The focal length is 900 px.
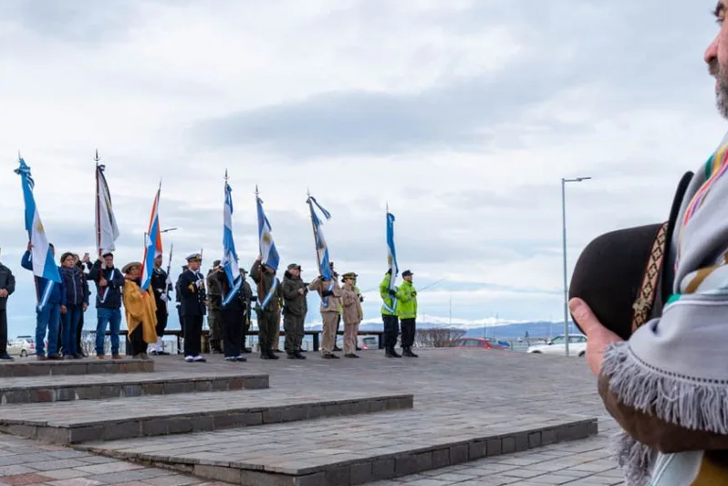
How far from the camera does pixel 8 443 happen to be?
6318 millimetres

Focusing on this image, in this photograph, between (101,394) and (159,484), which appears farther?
(101,394)

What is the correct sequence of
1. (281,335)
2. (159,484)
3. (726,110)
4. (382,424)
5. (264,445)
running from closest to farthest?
1. (726,110)
2. (159,484)
3. (264,445)
4. (382,424)
5. (281,335)

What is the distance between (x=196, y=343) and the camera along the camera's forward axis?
18021 mm

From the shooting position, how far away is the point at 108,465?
5.77 m

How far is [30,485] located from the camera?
16.7 feet

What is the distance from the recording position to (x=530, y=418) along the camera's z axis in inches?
346

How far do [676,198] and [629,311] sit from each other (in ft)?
0.64

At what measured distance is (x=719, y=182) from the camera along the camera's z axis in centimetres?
131

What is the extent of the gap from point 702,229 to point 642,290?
0.56 ft

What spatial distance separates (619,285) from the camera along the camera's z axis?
1465mm

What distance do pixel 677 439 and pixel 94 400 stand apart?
26.8 ft

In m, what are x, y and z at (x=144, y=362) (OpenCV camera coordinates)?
(-3.35, 1.82, 13.41)

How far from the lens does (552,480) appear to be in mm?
5986

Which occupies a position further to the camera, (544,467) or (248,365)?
(248,365)

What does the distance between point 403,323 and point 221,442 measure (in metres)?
16.1

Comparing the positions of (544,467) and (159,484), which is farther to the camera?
(544,467)

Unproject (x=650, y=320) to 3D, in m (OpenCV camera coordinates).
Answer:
(0.42, 0.12, 1.37)

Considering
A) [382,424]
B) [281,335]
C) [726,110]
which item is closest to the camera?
[726,110]

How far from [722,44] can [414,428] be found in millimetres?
6538

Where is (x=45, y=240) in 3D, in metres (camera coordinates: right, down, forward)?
(-5.18, -0.04, 14.22)

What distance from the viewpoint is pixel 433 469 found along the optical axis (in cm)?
636

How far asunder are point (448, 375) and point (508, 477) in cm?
1117
